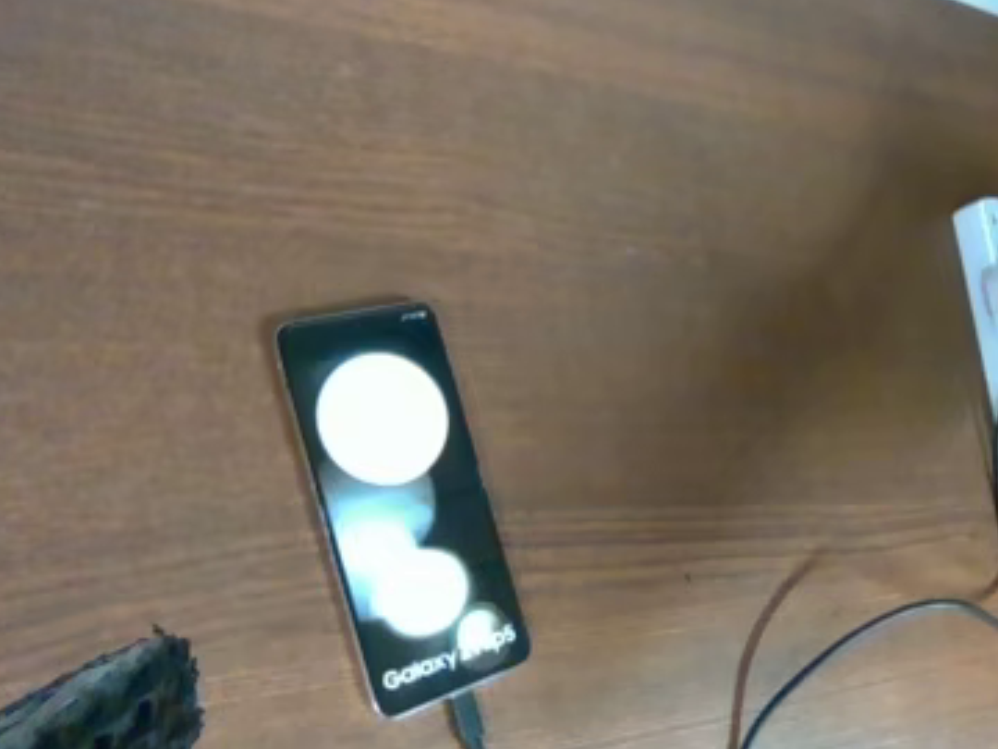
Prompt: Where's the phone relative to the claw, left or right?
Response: left

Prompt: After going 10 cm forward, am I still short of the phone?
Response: Yep

